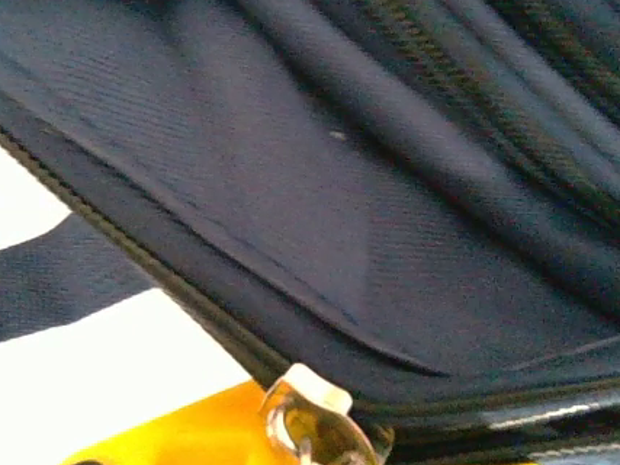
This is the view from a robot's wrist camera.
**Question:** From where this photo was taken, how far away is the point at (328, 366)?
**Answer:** Around 7.2 centimeters

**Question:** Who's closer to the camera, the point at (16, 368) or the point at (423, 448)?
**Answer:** The point at (423, 448)

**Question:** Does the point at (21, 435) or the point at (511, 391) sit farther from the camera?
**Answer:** The point at (21, 435)

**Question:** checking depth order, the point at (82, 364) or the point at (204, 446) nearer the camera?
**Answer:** The point at (204, 446)

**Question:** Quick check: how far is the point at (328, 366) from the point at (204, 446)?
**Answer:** Around 1.9 centimeters

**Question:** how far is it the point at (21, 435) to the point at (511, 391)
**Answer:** Around 14.5 centimeters

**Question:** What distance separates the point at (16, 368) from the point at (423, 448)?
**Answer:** Around 13.3 centimeters

